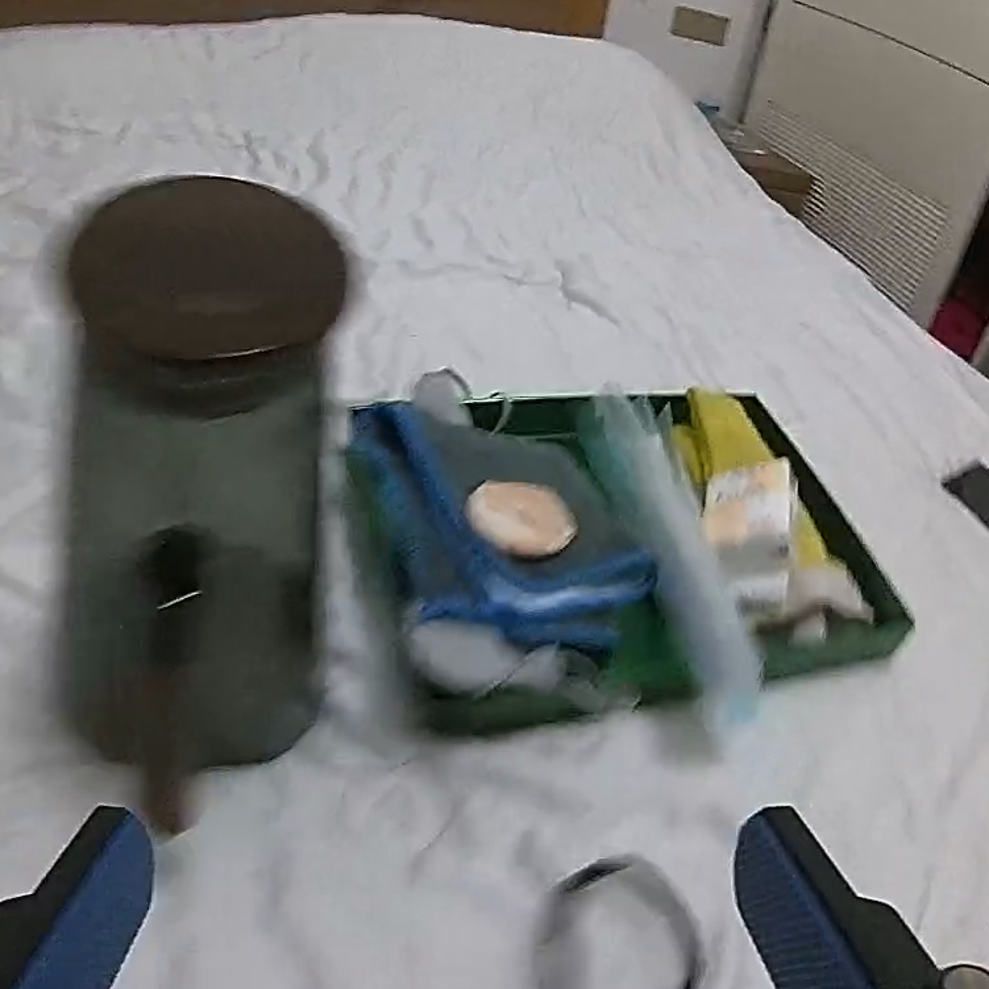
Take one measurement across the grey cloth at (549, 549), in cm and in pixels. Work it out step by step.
Physical size ≈ 13.9 cm
Endpoints: (376, 503), (654, 577)
Size in pixels = √((654 - 376)² + (577 - 503)²) = 288 px
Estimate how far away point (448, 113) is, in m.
0.903
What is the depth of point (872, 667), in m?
0.421
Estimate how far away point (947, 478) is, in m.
0.563
